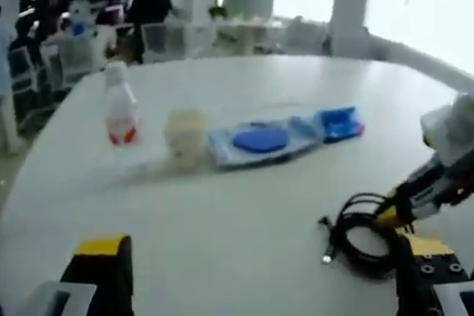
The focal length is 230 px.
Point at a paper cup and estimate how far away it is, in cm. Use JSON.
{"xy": [186, 137], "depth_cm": 31.3}
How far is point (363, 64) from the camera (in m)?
1.31
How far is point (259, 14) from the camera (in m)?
4.39
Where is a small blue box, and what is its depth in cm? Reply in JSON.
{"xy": [340, 121], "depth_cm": 50.1}
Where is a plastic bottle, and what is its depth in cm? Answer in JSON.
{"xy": [120, 109], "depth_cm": 26.4}
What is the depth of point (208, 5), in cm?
464.7
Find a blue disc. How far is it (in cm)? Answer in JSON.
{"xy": [260, 141], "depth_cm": 41.7}
